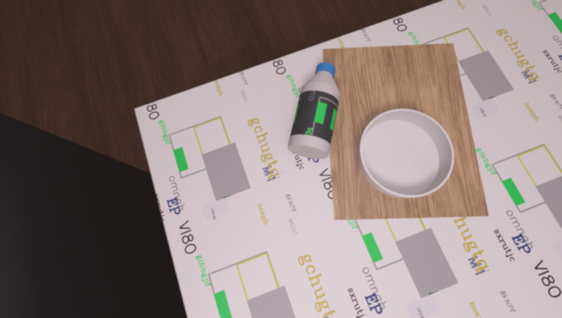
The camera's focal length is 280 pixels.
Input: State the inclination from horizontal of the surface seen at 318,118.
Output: 10°
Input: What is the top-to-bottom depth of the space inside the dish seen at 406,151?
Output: 2.9 centimeters
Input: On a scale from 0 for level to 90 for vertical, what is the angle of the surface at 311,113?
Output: 11°
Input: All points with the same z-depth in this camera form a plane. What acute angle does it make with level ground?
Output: 15°
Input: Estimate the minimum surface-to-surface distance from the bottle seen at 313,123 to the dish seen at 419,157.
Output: 4.0 centimeters
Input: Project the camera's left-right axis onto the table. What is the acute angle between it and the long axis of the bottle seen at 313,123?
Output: 77°
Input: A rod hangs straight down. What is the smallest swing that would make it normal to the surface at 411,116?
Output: 85°
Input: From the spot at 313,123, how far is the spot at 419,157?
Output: 17.5 centimeters
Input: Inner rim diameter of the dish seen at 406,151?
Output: 12.4 centimeters
